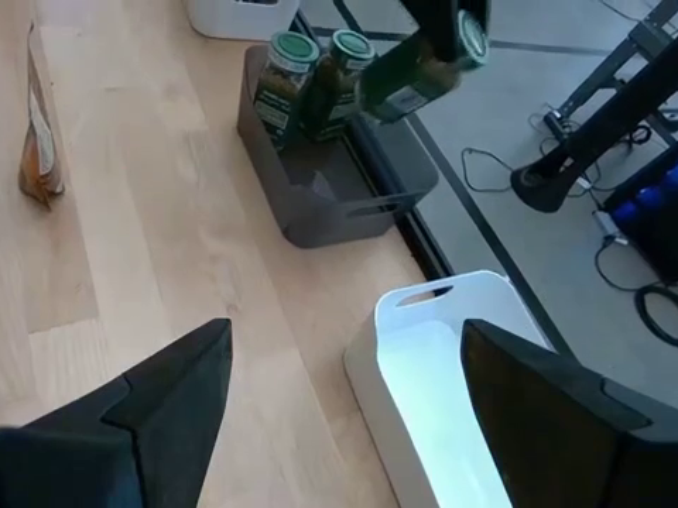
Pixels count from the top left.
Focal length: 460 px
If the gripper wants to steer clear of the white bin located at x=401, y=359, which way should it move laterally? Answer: left
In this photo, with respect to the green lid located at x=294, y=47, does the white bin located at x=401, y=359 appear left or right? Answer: right
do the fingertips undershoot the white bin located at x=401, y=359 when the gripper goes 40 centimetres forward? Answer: No
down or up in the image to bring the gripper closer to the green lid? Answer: up
